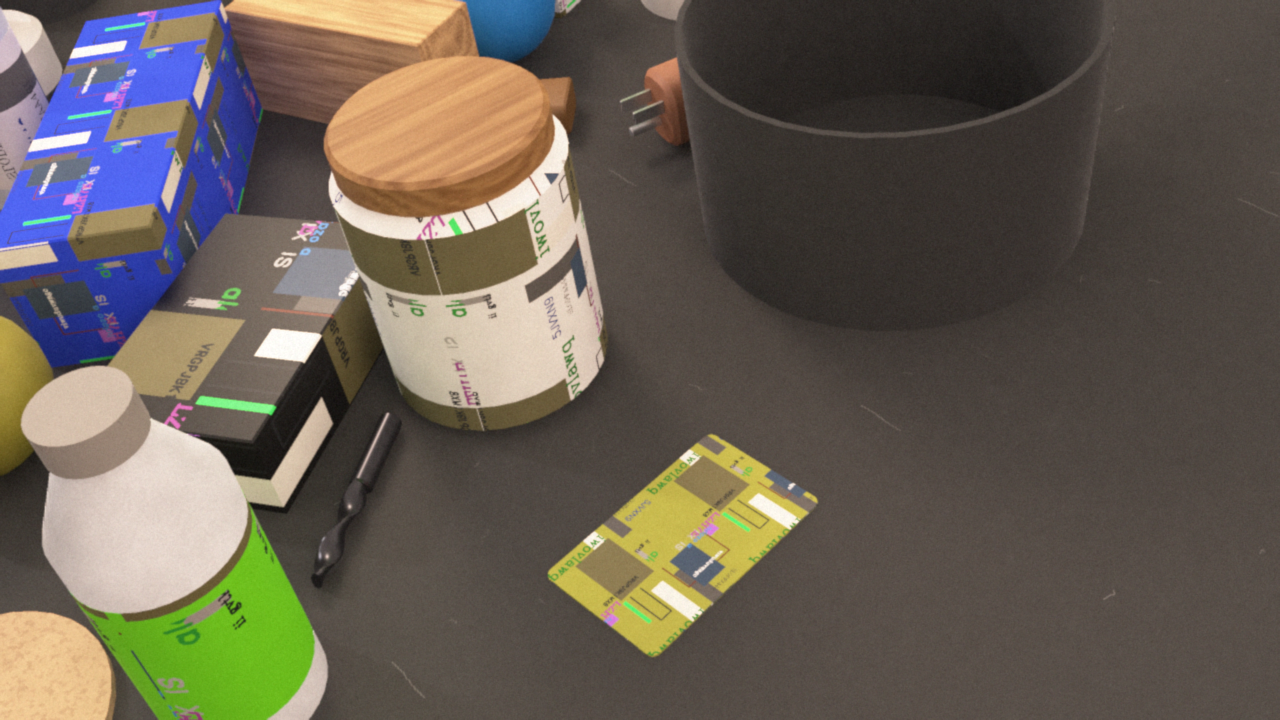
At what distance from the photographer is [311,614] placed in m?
0.480

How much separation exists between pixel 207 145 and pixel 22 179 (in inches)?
3.24

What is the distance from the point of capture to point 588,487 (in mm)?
506

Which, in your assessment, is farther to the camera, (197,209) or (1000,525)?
(197,209)

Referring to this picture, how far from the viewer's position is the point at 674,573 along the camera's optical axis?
471 millimetres

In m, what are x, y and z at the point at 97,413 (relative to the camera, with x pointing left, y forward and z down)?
(0.144, 0.363, 0.014)

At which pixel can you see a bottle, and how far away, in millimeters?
(168, 558), 377 millimeters

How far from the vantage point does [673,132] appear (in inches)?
25.27

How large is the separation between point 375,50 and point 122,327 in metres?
0.178

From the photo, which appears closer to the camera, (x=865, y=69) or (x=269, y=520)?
(x=269, y=520)

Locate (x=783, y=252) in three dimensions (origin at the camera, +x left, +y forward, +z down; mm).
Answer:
(-56, 536, -42)

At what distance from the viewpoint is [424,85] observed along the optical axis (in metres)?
0.493

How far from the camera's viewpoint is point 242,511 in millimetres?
401

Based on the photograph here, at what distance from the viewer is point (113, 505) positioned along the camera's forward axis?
14.55 inches

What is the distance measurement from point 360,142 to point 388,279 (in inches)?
1.90

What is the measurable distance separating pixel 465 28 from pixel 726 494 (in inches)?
11.65

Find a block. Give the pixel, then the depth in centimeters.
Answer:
[340, 46], 66.3 centimeters

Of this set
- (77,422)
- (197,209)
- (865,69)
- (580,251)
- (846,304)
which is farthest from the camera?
(865,69)

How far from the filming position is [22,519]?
0.533m
